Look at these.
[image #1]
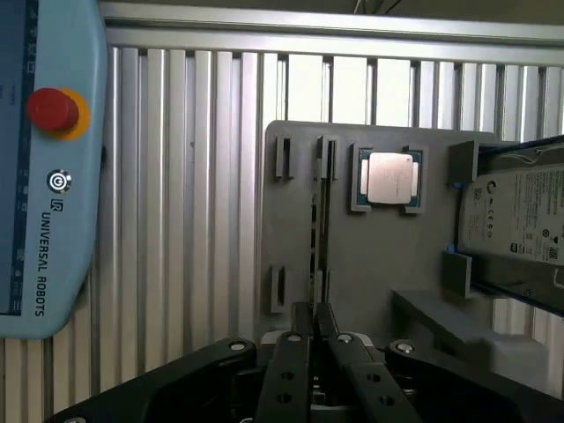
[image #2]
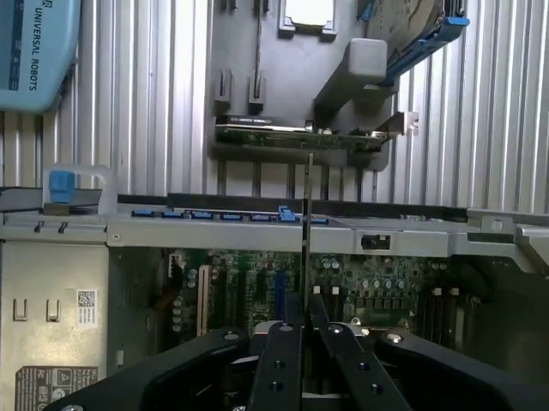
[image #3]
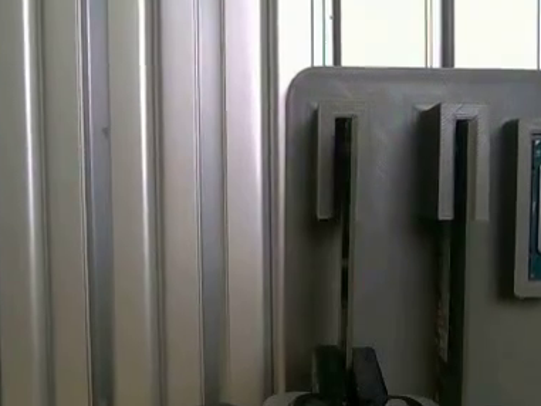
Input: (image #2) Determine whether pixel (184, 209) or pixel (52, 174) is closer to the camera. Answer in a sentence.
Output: The nearer one is pixel (52, 174).
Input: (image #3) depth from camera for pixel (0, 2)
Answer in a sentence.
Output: That's 0.199 m.
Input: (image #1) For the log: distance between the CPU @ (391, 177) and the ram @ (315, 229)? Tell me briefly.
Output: About 0.077 m, straight-line.
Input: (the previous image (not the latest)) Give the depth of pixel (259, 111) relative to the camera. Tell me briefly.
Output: 0.374 m from the camera.
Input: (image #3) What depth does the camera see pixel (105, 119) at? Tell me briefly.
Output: About 0.200 m.
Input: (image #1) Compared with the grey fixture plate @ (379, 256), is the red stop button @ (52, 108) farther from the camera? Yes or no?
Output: No.
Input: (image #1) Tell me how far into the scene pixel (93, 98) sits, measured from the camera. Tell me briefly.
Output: Roughly 0.256 m from the viewpoint.
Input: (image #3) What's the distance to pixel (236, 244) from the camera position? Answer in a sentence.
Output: The depth is 0.198 m.
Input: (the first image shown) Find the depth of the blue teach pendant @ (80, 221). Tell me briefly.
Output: Depth: 0.258 m.
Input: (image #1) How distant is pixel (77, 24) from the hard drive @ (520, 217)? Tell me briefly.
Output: About 0.343 m.
